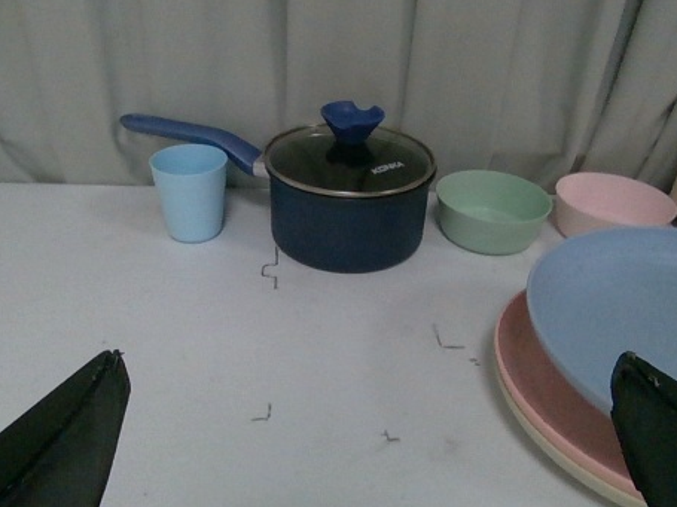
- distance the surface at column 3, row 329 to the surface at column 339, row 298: 29.1 cm
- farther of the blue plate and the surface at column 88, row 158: the surface at column 88, row 158
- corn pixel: not found
